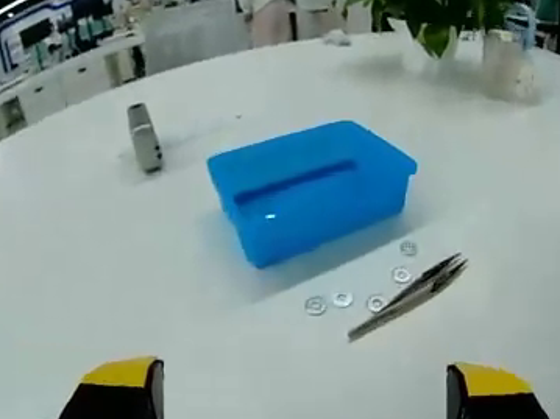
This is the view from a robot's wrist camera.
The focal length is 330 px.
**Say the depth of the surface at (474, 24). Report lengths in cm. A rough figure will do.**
51

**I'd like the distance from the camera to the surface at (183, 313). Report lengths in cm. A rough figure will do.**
25

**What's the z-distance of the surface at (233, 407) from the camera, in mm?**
184

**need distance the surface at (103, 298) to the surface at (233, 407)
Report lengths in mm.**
161

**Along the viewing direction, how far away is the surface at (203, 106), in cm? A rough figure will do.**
61

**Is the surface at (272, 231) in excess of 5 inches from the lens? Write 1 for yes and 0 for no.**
1

